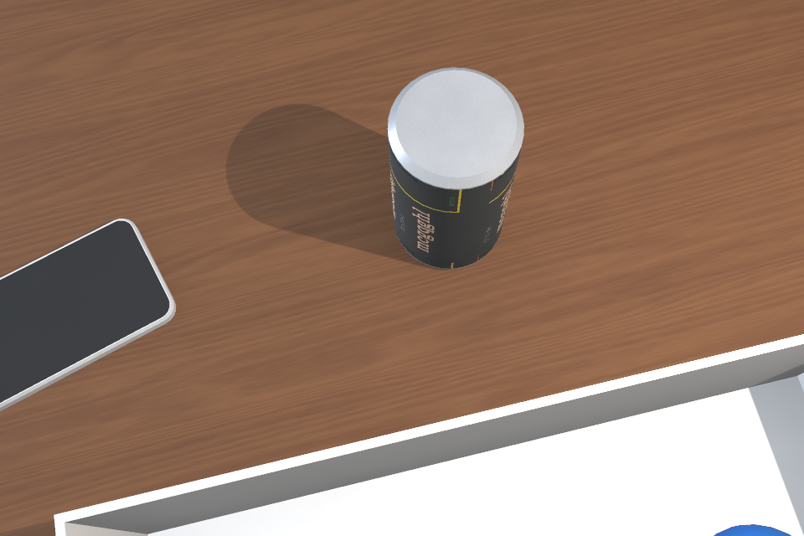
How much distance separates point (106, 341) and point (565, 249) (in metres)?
0.275

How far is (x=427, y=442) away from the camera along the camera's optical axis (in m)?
0.391

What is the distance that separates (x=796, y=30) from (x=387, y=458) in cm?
39.7

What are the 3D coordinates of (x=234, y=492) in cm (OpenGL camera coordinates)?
(-7.6, -10.2, -39.3)

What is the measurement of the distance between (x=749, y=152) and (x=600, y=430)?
20.3cm

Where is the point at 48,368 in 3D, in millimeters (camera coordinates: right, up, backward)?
(-202, -57, -495)

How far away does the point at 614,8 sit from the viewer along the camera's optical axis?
579mm

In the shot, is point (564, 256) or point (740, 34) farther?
point (740, 34)

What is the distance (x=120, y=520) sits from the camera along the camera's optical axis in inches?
15.47

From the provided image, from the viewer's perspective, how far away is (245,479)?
36.6 cm

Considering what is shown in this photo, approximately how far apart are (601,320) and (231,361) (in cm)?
21.7

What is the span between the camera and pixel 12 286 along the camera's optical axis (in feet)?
1.680

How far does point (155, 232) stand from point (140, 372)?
0.286ft

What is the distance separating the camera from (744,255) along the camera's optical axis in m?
0.519

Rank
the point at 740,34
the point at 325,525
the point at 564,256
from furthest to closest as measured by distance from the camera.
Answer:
the point at 740,34 > the point at 564,256 > the point at 325,525

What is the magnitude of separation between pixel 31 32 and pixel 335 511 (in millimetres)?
376

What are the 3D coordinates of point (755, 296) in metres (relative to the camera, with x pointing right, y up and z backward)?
(0.208, -0.017, -0.511)

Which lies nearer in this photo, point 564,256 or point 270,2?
point 564,256

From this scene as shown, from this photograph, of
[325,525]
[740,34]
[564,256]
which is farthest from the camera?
[740,34]

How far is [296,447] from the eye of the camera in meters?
0.486

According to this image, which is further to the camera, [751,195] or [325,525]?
[751,195]

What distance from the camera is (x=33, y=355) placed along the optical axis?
1.633 ft

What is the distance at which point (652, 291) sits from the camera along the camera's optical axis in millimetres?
513
